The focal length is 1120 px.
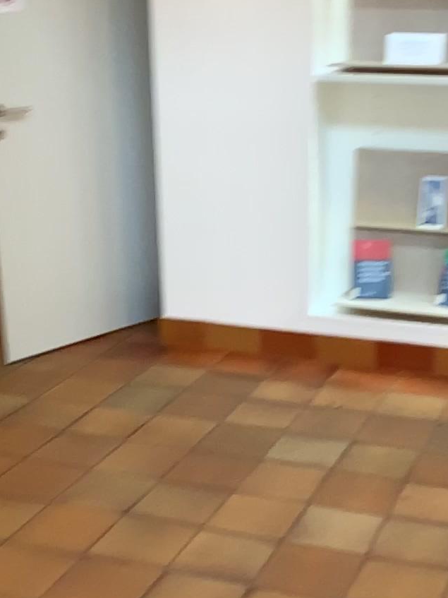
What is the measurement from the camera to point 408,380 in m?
4.26

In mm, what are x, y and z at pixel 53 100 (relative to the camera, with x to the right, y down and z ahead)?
(-676, -788, 4561)

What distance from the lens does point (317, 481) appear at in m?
3.49

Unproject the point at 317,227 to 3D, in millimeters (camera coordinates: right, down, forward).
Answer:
(405, -306, 4835)

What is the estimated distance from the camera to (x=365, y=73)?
4415mm

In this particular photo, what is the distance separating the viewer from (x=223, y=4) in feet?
14.5

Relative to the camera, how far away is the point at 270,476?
3.53 m

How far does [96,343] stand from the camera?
4.76 m

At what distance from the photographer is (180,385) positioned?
4272 mm

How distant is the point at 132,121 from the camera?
4.90 metres

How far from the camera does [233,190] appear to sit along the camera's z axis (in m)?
4.61
